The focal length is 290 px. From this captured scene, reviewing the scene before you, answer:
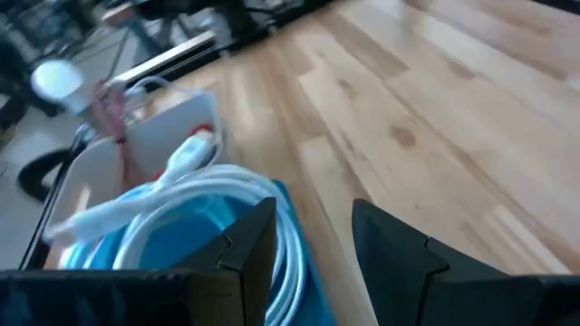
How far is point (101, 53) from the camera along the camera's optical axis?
4.132 meters

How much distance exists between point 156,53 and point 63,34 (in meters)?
4.136

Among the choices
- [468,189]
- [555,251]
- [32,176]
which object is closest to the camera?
[555,251]

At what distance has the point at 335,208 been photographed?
28.7cm

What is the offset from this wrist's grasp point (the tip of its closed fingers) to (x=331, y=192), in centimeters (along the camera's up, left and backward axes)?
(-0.8, -3.0, -19.1)

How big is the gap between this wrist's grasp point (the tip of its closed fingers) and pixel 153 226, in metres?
0.127

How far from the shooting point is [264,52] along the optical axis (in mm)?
560

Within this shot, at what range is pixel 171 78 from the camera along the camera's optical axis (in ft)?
2.035

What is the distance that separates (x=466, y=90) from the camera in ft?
1.069

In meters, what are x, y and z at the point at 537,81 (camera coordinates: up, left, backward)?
(0.088, -0.254, -0.300)

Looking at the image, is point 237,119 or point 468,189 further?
point 237,119

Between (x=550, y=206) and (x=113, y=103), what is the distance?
0.442 meters

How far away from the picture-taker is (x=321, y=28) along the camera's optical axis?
0.543 meters

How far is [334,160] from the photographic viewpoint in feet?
1.070

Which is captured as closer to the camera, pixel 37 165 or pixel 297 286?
pixel 297 286

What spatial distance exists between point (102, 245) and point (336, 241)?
0.181 metres

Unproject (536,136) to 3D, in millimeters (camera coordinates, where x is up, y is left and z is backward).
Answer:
(27, -221, -262)

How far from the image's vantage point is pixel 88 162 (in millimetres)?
364

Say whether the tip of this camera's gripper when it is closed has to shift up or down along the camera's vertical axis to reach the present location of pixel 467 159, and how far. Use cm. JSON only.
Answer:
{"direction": "up", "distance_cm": 2.5}

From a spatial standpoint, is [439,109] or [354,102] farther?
[354,102]

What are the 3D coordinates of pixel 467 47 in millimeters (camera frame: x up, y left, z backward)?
(151, -223, -371)

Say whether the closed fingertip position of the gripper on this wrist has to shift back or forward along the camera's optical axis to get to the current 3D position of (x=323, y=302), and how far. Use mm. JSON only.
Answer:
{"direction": "forward", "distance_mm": 119}

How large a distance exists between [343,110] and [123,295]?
0.362 meters

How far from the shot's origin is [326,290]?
0.240m

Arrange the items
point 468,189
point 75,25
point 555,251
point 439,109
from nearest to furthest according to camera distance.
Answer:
point 555,251 < point 468,189 < point 439,109 < point 75,25

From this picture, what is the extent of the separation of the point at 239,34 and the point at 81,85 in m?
0.296

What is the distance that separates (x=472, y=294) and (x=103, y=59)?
4.888 metres
